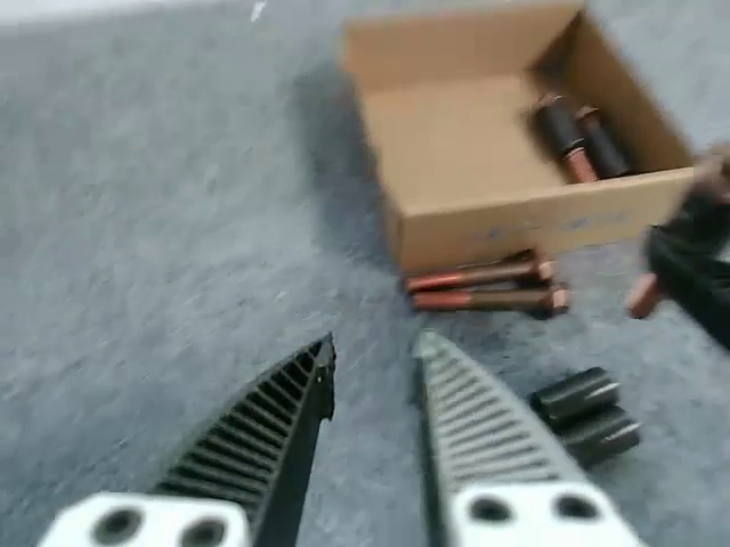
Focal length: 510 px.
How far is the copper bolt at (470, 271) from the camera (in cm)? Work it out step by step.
True span ≈ 6.9 cm
Opposite edges: (414, 276), (553, 265)
Span in the image = √((553 - 414)² + (276 - 265)²) = 139 px
Distance = focal length · true span / span in the image = 510 · 6.9 / 139 = 25.3 cm
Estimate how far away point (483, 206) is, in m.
0.23
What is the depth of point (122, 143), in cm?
33.1
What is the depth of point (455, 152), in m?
0.32
